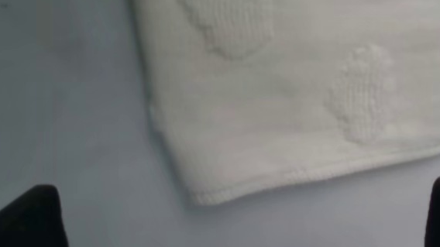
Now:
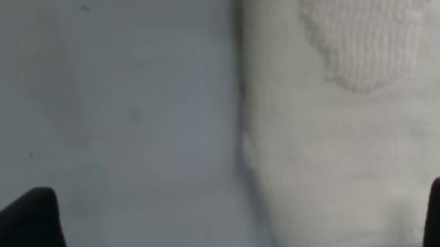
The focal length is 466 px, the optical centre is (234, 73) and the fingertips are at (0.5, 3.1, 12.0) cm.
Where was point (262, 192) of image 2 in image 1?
[170, 150]
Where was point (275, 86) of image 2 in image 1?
[167, 59]
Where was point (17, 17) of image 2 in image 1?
out of view
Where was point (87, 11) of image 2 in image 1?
[8, 8]
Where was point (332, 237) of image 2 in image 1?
[232, 182]
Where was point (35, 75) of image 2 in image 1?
out of view
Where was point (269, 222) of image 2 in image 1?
[180, 175]
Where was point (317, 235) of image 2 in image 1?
[219, 182]
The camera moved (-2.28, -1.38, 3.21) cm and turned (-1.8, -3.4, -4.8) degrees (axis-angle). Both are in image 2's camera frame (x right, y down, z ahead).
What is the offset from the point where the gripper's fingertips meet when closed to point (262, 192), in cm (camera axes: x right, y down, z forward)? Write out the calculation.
Match in image 1: (170, 150)
Lens distortion: small
Without the rotation = (170, 150) rotated by (1.8, 3.4, 4.8) degrees = (193, 130)
Parallax in x = 193 - 262 = -69 px
Pixels from centre = 193 - 234 = -41 px
Depth = (focal length × move right - pixels from centre × move ahead) / parallax = (466 × (-2.28) - (-41) × 3.21) / (-69) = (-1062.48 - (-131.61)) / (-69) = -930.87 / (-69) = 13.5 cm
Right of the camera = (x - centre x) × depth / focal length = (262 - 234) × 13.5 / 466 = 0.8 cm
Down from the camera = (y - centre y) × depth / focal length = (192 - 73) × 13.5 / 466 = 3.4 cm
Offset = (right, down, depth) - fingertips = (0.8, 3.4, 13.5) - (0.5, 3.1, 12.0) = (0.3, 0.3, 1.5) cm
Is that point where the fingertips would close? maybe
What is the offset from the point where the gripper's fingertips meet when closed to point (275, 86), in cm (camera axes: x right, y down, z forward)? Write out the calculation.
Match in image 1: (167, 59)
Lens distortion: small
Without the rotation = (167, 59) rotated by (1.8, 3.4, 4.8) degrees = (197, 40)
Parallax in x = 197 - 275 = -78 px
Pixels from centre = 197 - 234 = -37 px
Depth = (focal length × move right - pixels from centre × move ahead) / parallax = (466 × (-2.28) - (-37) × 3.21) / (-78) = (-1062.48 - (-118.77)) / (-78) = -943.71 / (-78) = 12.1 cm
Right of the camera = (x - centre x) × depth / focal length = (275 - 234) × 12.1 / 466 = 1.1 cm
Down from the camera = (y - centre y) × depth / focal length = (86 - 73) × 12.1 / 466 = 0.3 cm
Offset = (right, down, depth) - fingertips = (1.1, 0.3, 12.1) - (0.5, 3.1, 12.0) = (0.6, -2.8, 0.1) cm
Is that point where the fingertips would close? no
